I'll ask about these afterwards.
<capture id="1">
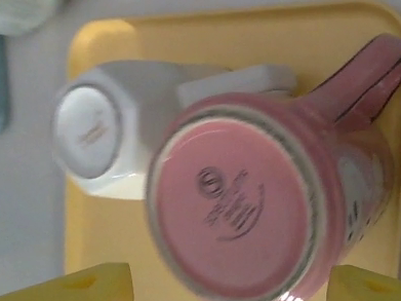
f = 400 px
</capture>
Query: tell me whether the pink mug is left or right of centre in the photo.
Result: right
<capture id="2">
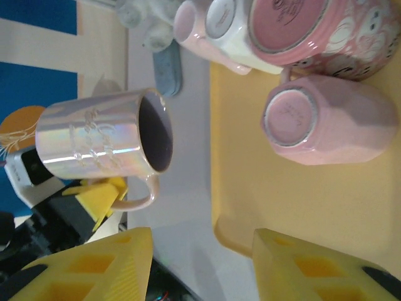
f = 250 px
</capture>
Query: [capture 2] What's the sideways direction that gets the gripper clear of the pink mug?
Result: left
